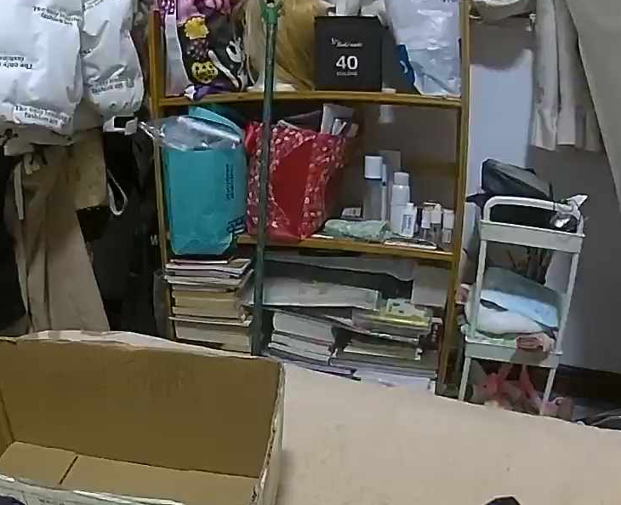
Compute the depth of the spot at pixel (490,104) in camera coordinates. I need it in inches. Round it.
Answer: It's roughly 49 inches from the lens.
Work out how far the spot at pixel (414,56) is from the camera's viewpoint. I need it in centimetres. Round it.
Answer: Its depth is about 104 centimetres.
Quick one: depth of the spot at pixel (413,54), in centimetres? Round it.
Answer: That's 104 centimetres.
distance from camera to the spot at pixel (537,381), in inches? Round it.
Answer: 49 inches.
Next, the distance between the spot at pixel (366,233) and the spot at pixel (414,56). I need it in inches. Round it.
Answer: 16 inches
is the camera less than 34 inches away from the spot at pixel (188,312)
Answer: no
